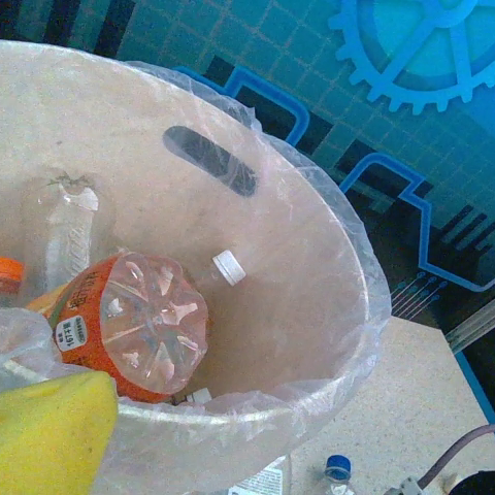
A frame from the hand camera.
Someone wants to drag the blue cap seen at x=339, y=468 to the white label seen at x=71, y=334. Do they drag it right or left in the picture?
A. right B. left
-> B. left
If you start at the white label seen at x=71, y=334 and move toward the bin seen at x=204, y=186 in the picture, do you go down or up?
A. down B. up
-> B. up
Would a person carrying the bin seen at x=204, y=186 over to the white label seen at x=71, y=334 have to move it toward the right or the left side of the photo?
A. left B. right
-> A. left
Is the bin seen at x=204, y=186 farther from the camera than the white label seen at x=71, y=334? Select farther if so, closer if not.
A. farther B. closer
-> A. farther
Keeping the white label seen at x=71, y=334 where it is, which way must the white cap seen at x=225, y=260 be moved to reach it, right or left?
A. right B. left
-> B. left
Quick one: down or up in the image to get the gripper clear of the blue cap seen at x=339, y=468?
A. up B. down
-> A. up
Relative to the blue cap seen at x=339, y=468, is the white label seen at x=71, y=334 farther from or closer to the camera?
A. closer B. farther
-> A. closer
